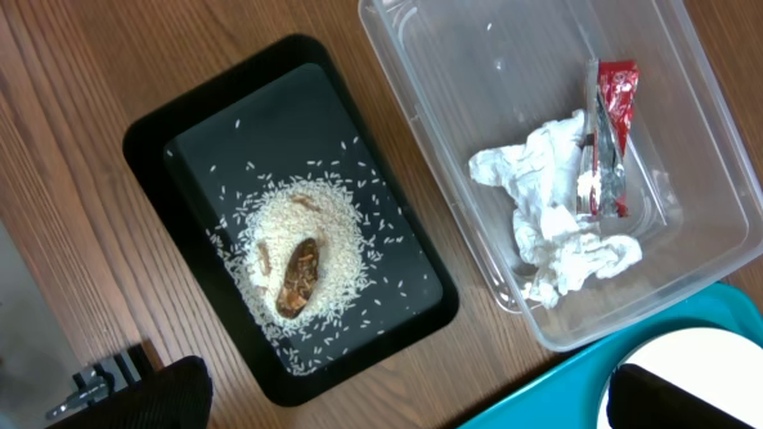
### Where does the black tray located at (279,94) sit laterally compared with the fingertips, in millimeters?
117 mm to the left

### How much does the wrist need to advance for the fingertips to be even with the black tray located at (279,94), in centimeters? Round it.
approx. 31 cm

